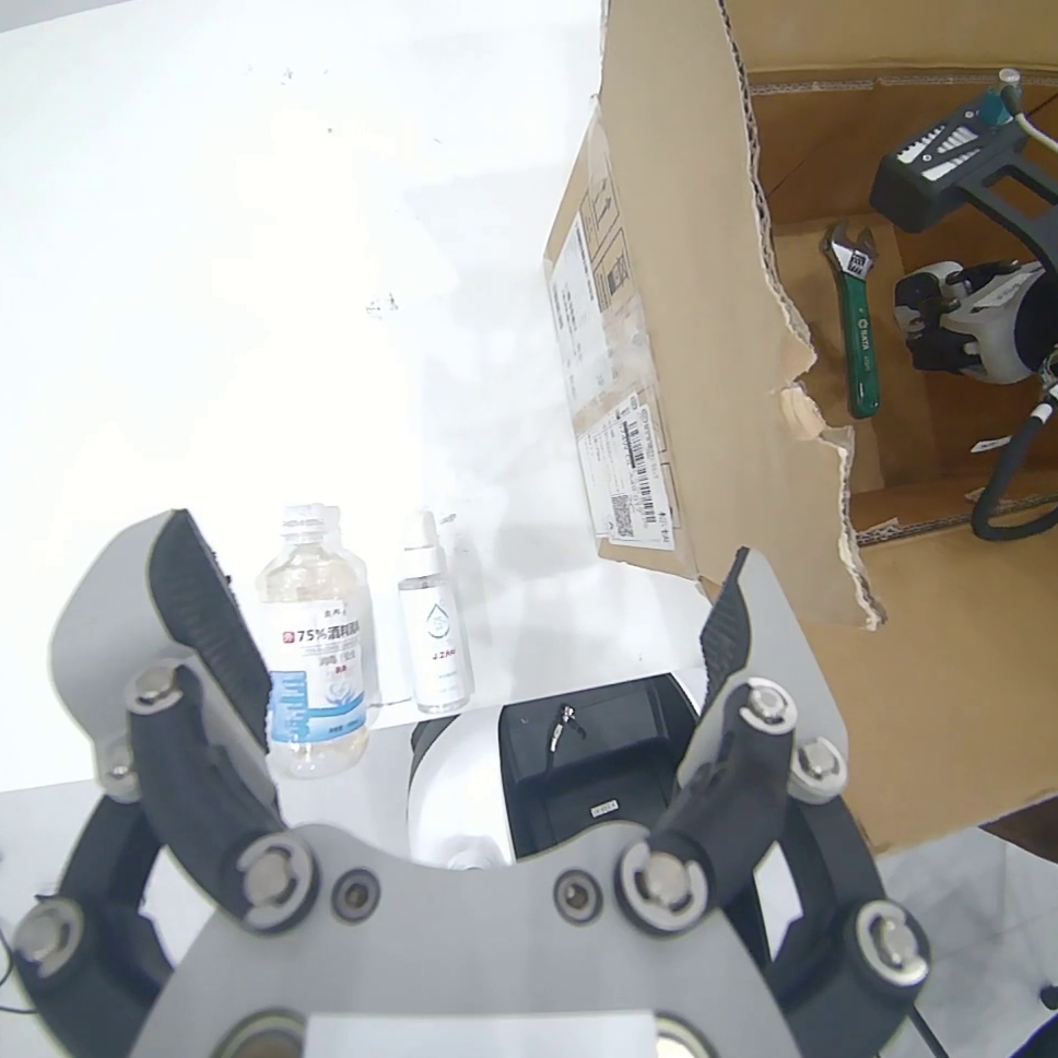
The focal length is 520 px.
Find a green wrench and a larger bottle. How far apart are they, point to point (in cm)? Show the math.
Green wrench: at (854, 259), depth ≈ 37.3 cm
Larger bottle: at (309, 588), depth ≈ 34.0 cm
Gap in the image plane ≈ 45.9 cm
Depth gap = 37.3 − 34.0 = 3.3 cm
Total distance = √(gap in the image plane² + depth gap²) = √(45.9² + 3.3²) = 46.0 cm
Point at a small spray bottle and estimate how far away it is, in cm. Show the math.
Pixel: (435, 641)
Edge pixels: (416, 511), (446, 712)
Apparent size = √((446 − 416)² + (712 − 511)²) = 203 px
Physical size ≈ 14.6 cm
Distance = focal length × physical size / apparent size = 520 × 14.6 / 203 = 37.4 cm
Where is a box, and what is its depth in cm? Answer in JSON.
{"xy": [761, 79], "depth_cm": 24.7}
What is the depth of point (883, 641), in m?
0.214
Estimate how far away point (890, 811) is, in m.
0.181
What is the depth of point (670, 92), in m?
0.151
